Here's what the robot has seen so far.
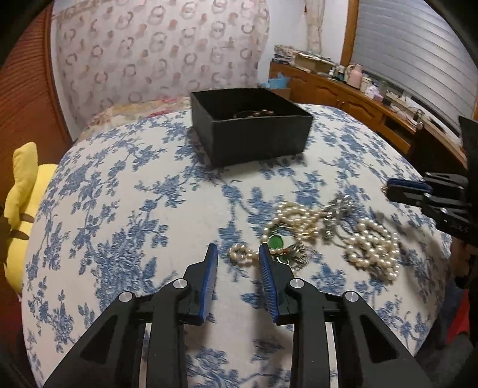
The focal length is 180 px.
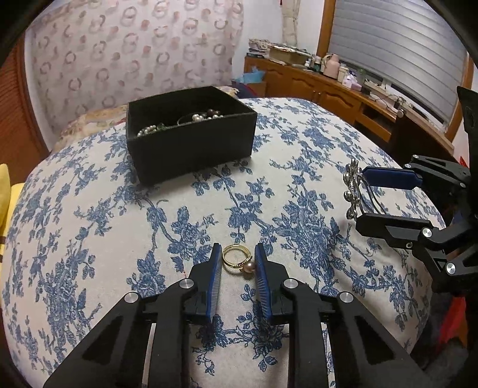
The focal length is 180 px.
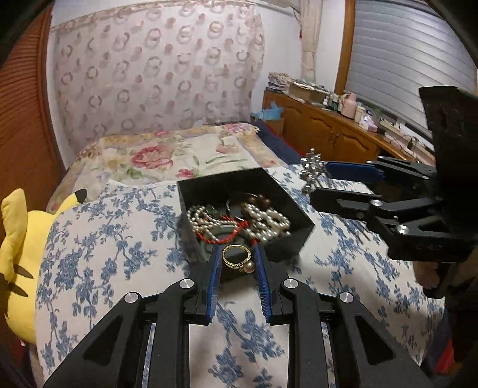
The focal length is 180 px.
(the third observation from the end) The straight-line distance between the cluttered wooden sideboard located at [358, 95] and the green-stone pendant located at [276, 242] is 1.50 m.
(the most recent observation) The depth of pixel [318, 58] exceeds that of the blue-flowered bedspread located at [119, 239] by 1.26 m.
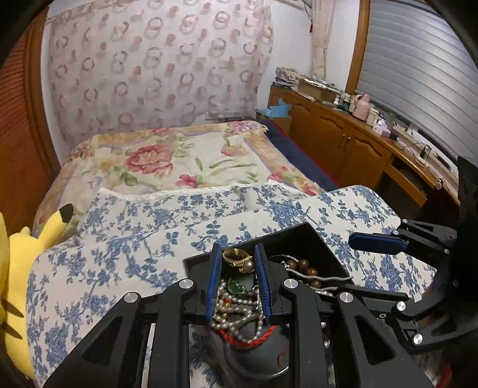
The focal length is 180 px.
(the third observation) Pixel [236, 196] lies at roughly 0.28 m from the camera.
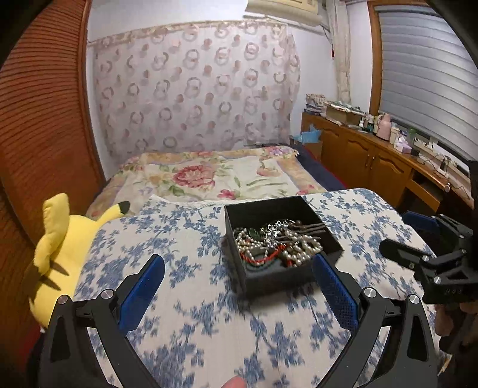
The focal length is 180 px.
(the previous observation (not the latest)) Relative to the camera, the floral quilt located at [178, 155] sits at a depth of 0.87 m.
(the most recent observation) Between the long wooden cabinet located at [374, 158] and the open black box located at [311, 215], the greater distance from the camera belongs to the long wooden cabinet.
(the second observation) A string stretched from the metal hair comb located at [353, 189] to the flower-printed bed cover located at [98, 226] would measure 0.21 m.
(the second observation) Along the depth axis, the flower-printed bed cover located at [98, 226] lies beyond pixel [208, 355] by 0.05 m.
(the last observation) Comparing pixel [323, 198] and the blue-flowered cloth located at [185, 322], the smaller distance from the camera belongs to the blue-flowered cloth located at [185, 322].
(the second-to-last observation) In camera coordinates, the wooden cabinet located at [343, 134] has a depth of 1.20 m.
